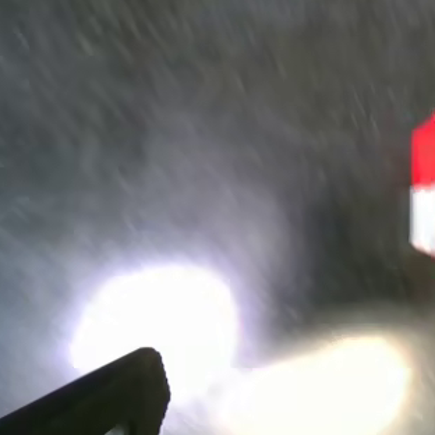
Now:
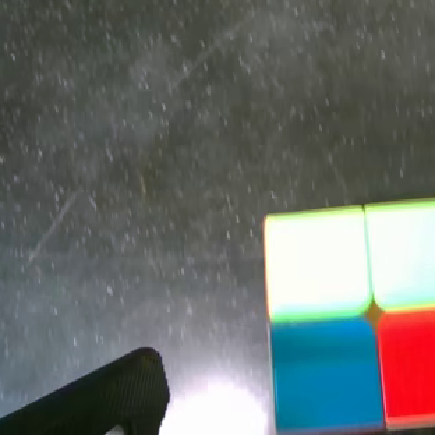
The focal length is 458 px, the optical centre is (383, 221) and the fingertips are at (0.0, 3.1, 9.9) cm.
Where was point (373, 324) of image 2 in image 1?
out of view
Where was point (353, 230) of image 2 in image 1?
out of view
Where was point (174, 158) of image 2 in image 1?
[311, 49]
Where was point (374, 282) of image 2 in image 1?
out of view
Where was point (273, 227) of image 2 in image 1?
out of view
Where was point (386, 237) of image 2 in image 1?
out of view
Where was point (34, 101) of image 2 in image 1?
out of view
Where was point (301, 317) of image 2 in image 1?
out of view
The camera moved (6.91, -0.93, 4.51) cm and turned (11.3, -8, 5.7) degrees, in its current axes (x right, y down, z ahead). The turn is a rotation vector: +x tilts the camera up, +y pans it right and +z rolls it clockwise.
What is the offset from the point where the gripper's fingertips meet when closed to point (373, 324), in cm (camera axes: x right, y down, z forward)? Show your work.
Match in image 1: out of view, so can't triangulate
Depth by eye ~ 10.6 cm
Right of the camera = (x - centre x) * depth / focal length = (373 - 383) * 10.6 / 458 = -0.2 cm
Down from the camera = (y - centre y) * depth / focal length = (324 - 221) * 10.6 / 458 = 2.4 cm
Offset = (right, down, depth) - fingertips = (-0.2, 2.4, 10.6) - (0.0, 3.1, 9.9) = (-0.2, -0.7, 0.7) cm
Would closing now pinch that exact spot? maybe
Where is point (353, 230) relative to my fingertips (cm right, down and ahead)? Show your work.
Match in image 1: out of view, so can't triangulate
Depth by eye ~ 11.1 cm
Right of the camera = (x - centre x) * depth / focal length = (353 - 383) * 11.1 / 458 = -0.7 cm
Down from the camera = (y - centre y) * depth / focal length = (230 - 221) * 11.1 / 458 = 0.2 cm
Offset = (right, down, depth) - fingertips = (-0.7, 0.2, 11.1) - (0.0, 3.1, 9.9) = (-0.7, -2.9, 1.2) cm
Would closing now pinch that exact spot? no
